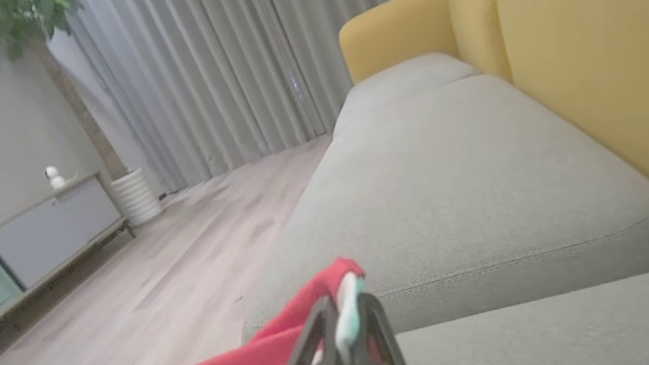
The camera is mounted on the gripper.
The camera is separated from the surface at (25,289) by 84.4 inches.
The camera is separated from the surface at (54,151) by 120.0 inches.
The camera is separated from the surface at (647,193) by 18.7 inches.
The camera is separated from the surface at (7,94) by 114.4 inches.
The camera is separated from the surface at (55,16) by 120.7 inches.
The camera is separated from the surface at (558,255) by 17.6 inches.
